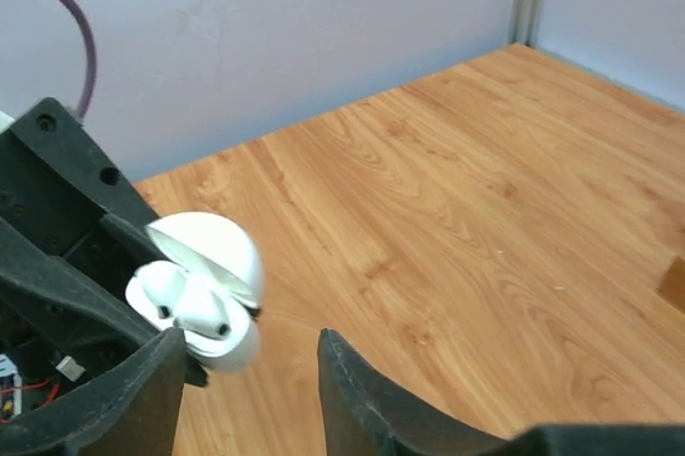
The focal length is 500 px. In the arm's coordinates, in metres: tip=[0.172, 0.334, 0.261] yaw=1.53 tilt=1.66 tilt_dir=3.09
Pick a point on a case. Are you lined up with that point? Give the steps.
Case: at (234, 353)
Going straight down, the gripper lands at: (250, 341)
Error right in the image ≈ -0.005 m
Error up in the image ≈ -0.002 m
Image right, in the arm's axes = (cos(yaw), sin(yaw)) = (cos(1.53), sin(1.53)) = (0.041, 0.999)
Image up, in the arm's axes = (-sin(yaw), cos(yaw)) = (-0.999, 0.041)
Move = error right × image right + error up × image up = -0.005 × (0.041, 0.999) + (-0.002) × (-0.999, 0.041) = (0.002, -0.005) m
Target = tip + move = (0.172, 0.334) + (0.002, -0.005) = (0.174, 0.329) m
Length of the move = √(0.002² + (-0.005)²) = 0.005 m
Lined up (within 0.02 m)? 0.005 < 0.02, so yes
